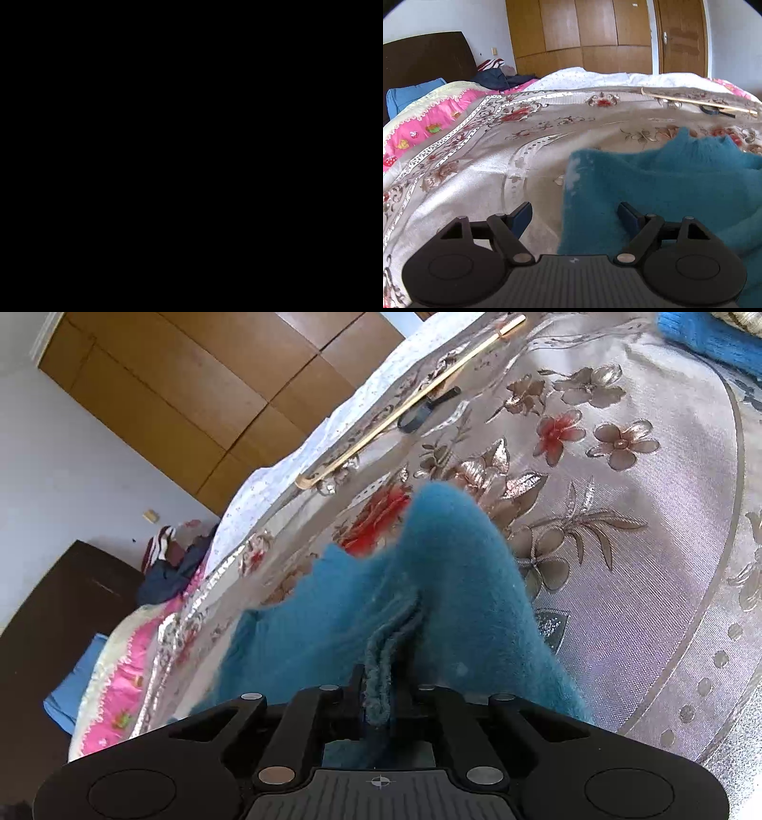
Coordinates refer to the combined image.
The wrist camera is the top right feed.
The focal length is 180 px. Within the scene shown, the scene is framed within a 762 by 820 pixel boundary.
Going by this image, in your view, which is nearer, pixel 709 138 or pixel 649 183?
pixel 649 183

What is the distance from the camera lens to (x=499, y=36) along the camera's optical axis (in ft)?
4.814

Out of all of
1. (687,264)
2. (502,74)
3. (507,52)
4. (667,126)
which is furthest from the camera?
(507,52)

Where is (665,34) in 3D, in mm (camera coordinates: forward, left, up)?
(1806, -1366, 1929)

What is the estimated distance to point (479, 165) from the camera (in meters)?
0.249

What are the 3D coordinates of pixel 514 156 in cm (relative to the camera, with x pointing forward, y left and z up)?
(26.1, 9.2, 1.2)

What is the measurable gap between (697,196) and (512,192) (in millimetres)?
219

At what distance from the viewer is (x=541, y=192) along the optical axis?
0.210m

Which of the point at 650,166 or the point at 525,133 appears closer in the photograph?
the point at 650,166

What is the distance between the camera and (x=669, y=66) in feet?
6.912

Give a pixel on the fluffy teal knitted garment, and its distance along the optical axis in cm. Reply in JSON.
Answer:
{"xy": [655, 190], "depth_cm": 17.1}

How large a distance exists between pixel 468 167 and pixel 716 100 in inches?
30.40

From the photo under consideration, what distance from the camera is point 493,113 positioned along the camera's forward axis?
0.562 metres

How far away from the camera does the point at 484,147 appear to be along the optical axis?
33.6cm

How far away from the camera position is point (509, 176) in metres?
0.237

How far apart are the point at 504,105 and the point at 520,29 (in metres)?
1.839

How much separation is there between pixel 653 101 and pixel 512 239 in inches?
21.21

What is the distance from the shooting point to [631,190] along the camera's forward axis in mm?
170
